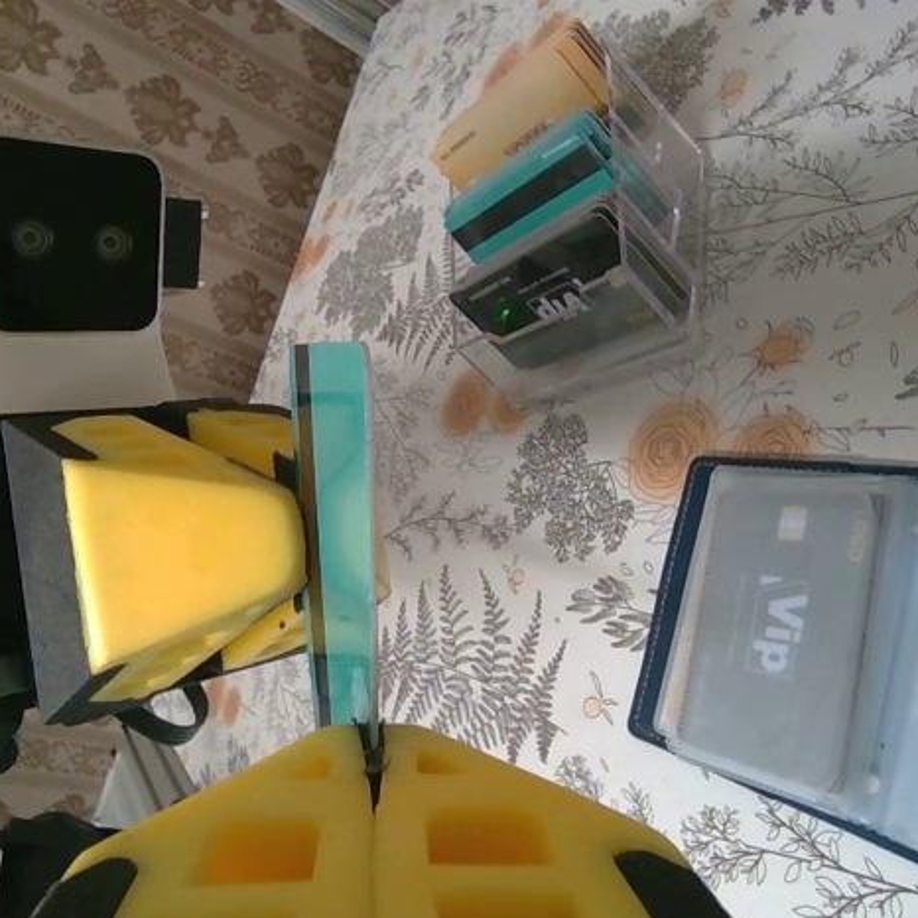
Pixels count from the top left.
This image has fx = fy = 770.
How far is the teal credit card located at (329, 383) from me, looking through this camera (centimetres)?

8.2

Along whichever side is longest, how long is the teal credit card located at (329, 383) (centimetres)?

4.3

